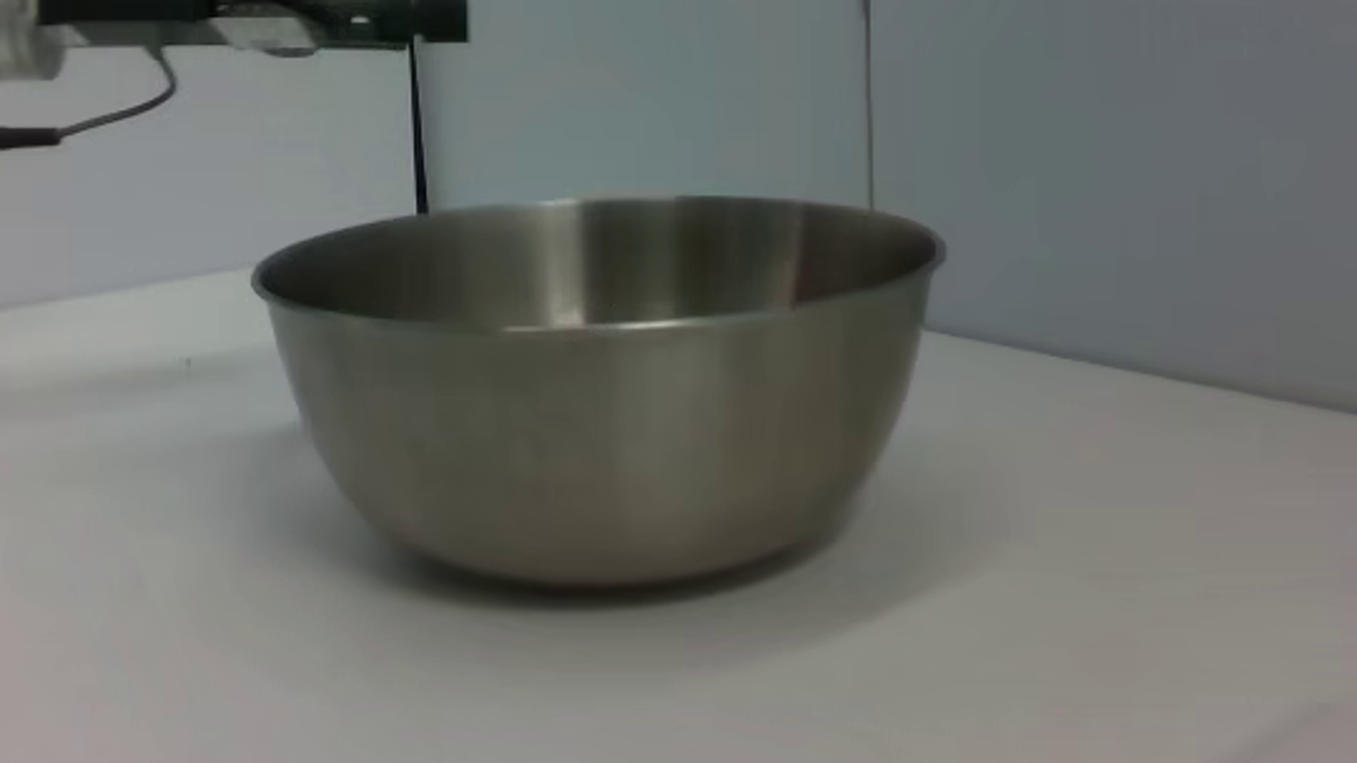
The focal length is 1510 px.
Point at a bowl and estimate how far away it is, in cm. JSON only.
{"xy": [640, 392], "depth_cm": 39.3}
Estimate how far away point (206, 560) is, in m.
0.478
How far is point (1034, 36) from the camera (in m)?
0.654
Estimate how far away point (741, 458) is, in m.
0.409
